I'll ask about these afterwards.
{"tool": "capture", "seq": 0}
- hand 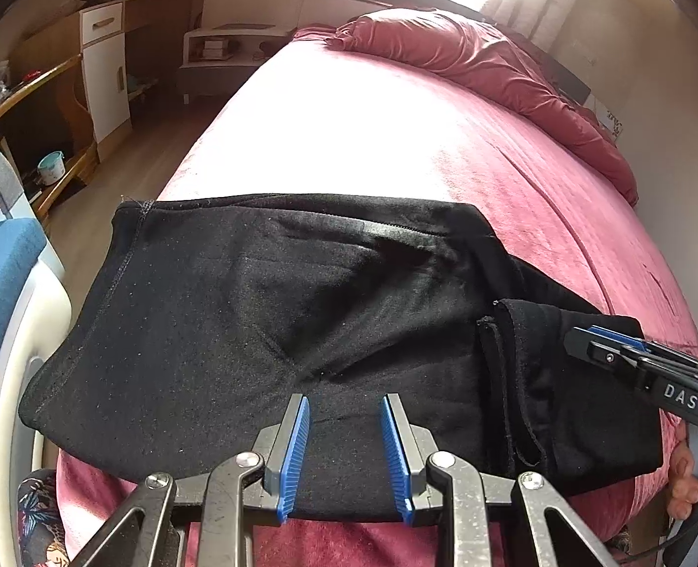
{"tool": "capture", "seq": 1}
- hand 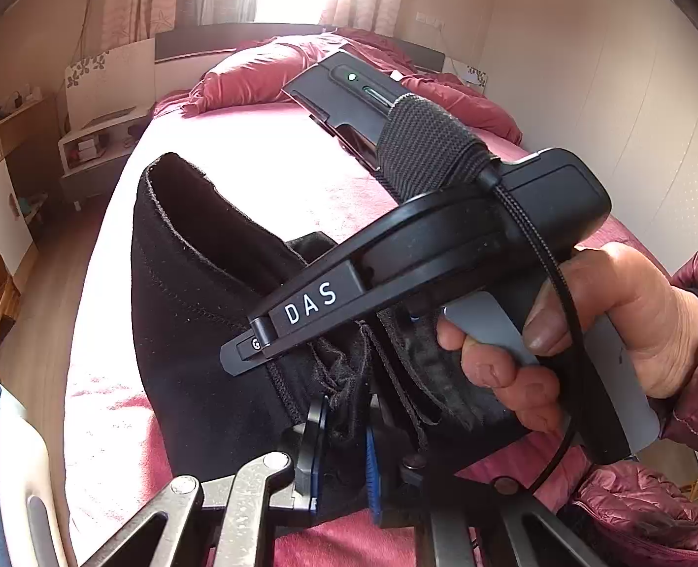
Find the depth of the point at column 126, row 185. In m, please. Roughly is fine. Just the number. 0.46
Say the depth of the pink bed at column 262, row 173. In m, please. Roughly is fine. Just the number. 0.51
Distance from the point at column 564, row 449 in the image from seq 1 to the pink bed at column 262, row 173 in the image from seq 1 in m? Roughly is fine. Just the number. 0.56
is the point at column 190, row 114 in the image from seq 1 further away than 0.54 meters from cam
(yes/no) Yes.
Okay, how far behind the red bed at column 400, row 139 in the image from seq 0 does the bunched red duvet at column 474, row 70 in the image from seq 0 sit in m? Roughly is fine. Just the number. 0.41
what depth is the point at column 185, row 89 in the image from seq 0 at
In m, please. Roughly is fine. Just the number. 1.20
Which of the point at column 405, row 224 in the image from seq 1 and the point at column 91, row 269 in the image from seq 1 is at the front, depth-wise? point at column 405, row 224 in the image from seq 1
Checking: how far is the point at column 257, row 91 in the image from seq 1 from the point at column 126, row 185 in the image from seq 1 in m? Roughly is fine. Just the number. 0.67
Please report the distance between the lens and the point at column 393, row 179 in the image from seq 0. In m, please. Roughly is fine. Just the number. 0.35
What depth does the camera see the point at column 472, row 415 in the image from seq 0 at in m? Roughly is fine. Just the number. 0.19
